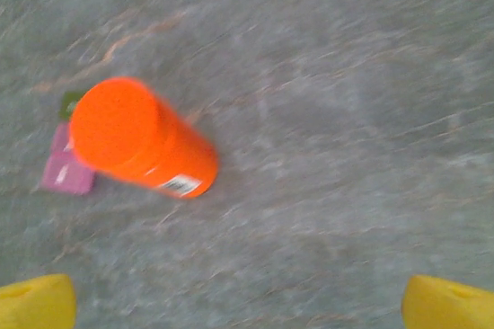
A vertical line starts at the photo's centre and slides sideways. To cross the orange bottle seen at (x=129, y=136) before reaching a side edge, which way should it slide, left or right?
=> Left
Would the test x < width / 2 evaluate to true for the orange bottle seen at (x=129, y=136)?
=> Yes
